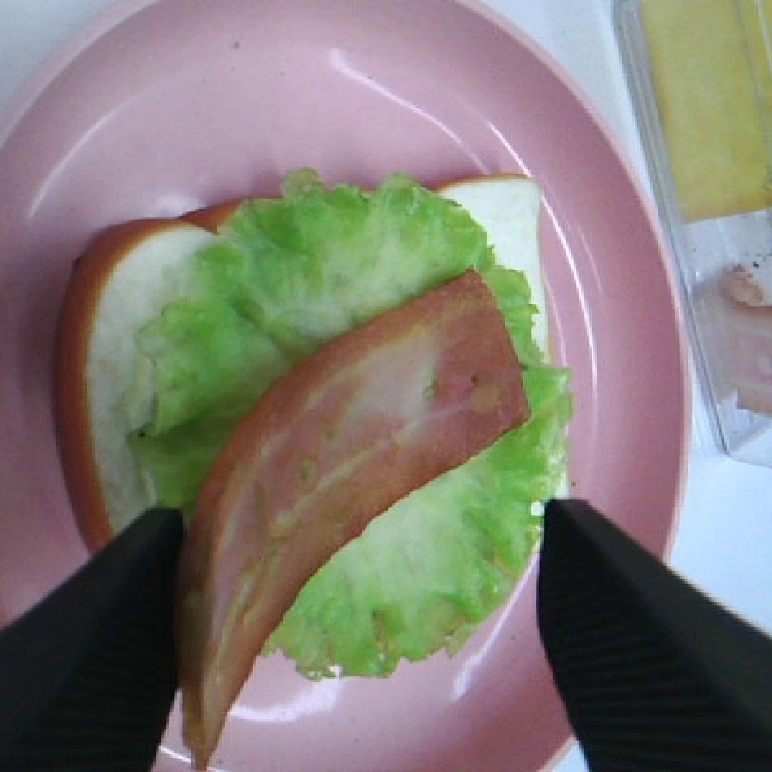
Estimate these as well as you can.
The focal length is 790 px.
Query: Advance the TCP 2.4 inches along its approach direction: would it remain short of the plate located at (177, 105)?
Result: yes
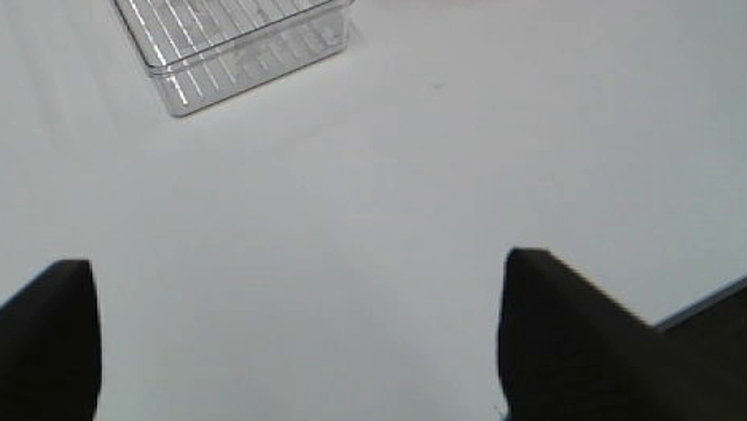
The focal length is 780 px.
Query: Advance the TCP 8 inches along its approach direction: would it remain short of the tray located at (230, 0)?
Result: yes
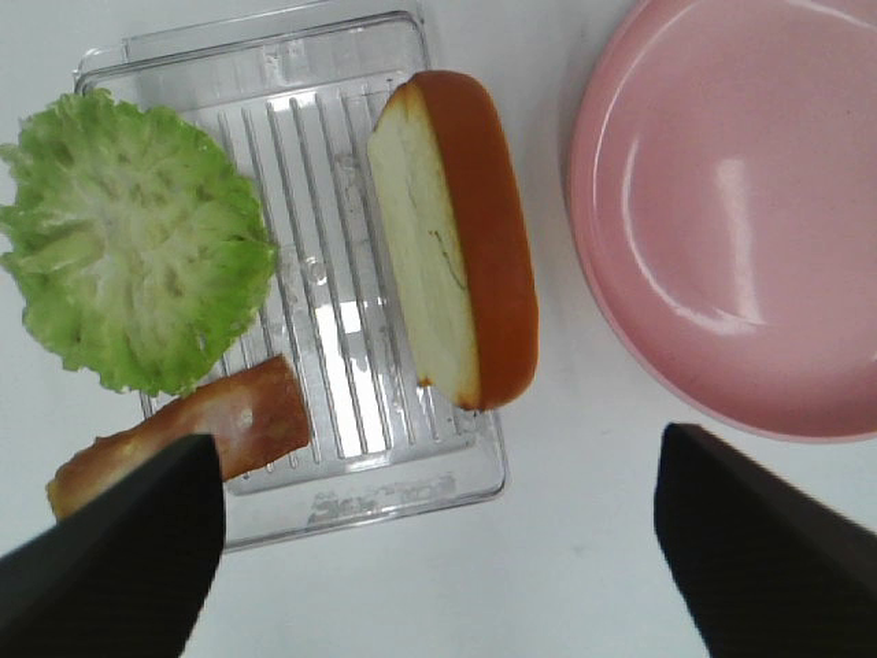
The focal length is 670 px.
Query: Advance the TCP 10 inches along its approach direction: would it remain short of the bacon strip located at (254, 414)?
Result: no
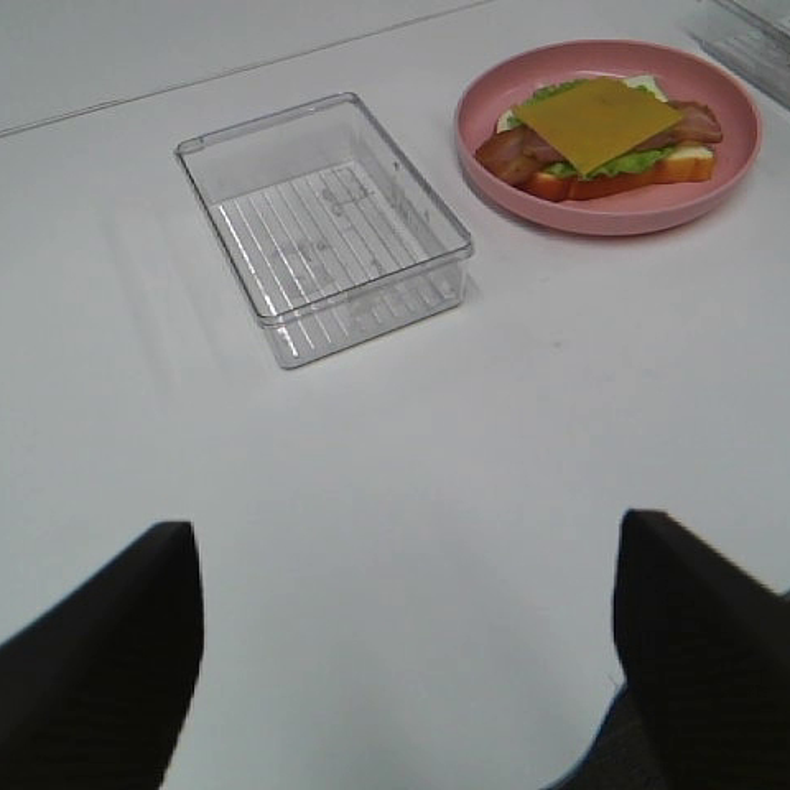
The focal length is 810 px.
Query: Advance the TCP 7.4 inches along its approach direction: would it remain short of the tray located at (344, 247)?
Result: yes
